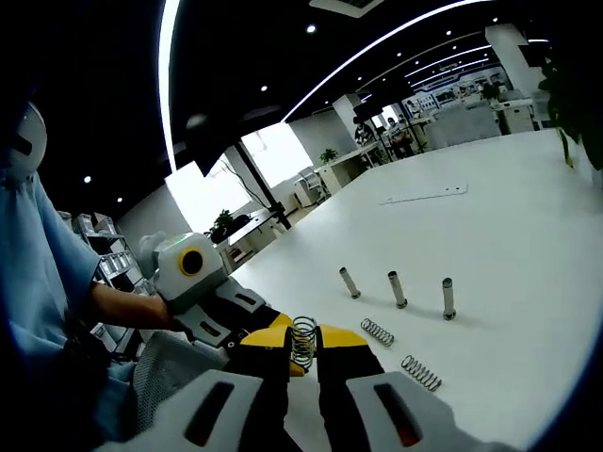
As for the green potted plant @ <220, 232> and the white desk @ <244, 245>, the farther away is the white desk.
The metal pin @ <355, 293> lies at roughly 30 cm from the camera.
